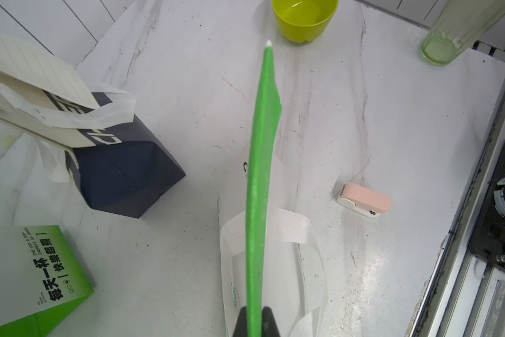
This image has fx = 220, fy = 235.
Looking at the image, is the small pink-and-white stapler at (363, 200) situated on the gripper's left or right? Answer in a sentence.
To center on the small pink-and-white stapler at (363, 200), the arm must translate right.

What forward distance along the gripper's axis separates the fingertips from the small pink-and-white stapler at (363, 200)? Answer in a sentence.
The remaining forward travel before the fingers are even with the small pink-and-white stapler at (363, 200) is 20.6 centimeters.

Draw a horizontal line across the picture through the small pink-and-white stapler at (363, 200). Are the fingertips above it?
No.

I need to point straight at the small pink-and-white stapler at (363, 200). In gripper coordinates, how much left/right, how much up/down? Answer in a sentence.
It's 15.5 centimeters to the right and 5.7 centimeters down in the gripper's frame.

